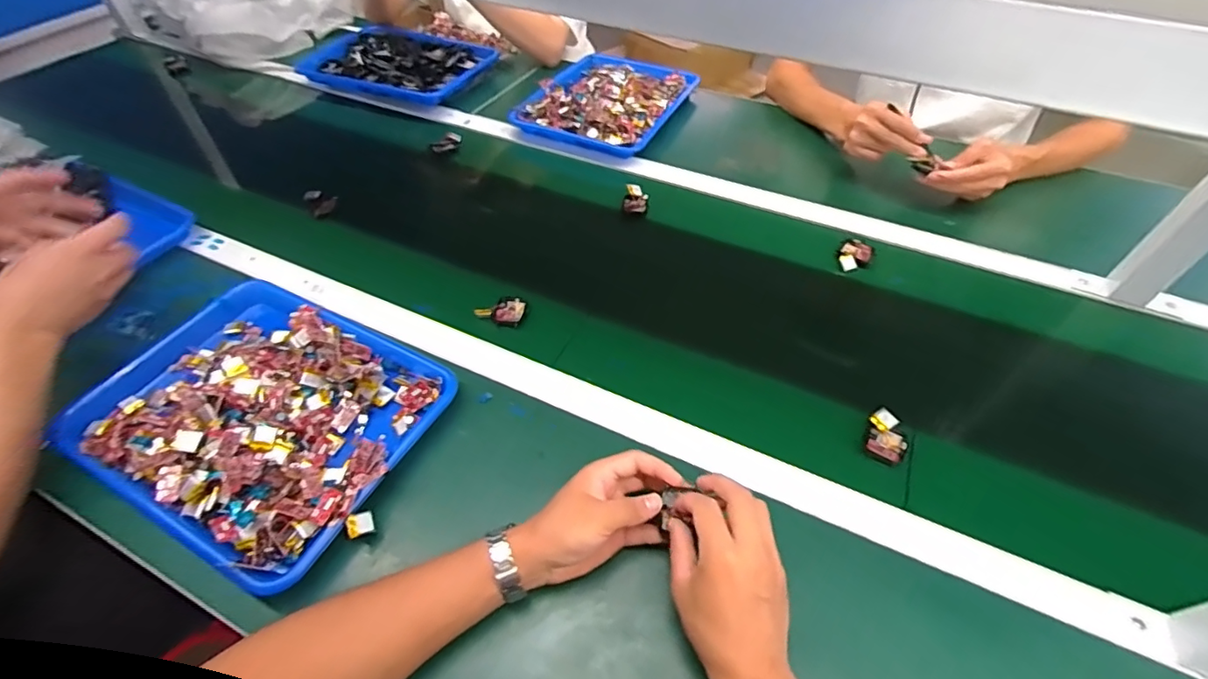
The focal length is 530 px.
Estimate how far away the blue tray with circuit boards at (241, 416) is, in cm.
54.2
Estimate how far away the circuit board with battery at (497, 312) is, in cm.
64.3
